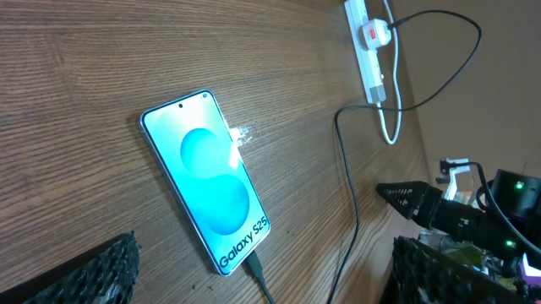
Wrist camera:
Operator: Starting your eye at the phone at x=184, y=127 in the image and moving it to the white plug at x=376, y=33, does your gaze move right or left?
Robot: right
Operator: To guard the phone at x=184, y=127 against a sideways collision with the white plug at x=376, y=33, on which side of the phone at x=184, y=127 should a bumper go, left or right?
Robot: right
